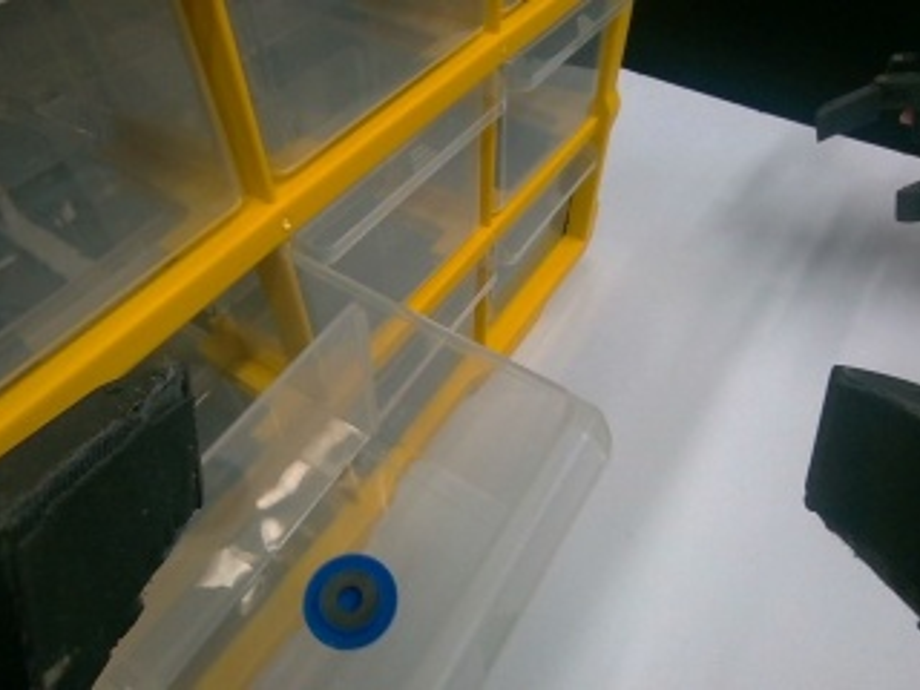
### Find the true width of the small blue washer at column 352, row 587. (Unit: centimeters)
roughly 2.7 cm

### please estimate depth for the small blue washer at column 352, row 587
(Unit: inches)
roughly 7.6 in

